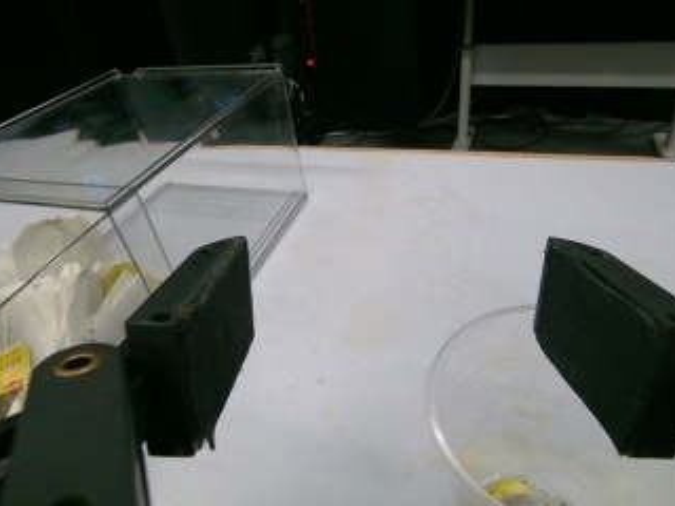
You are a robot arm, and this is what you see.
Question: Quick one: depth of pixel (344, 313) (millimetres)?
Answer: about 285 millimeters

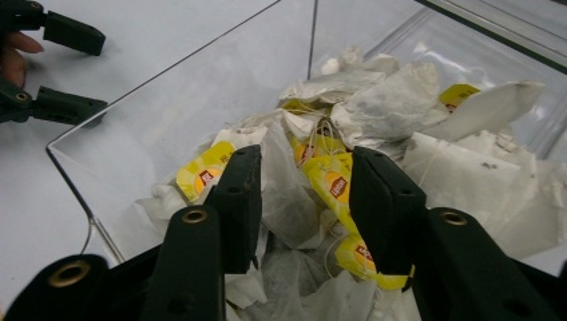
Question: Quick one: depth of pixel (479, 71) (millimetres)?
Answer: about 247 millimeters

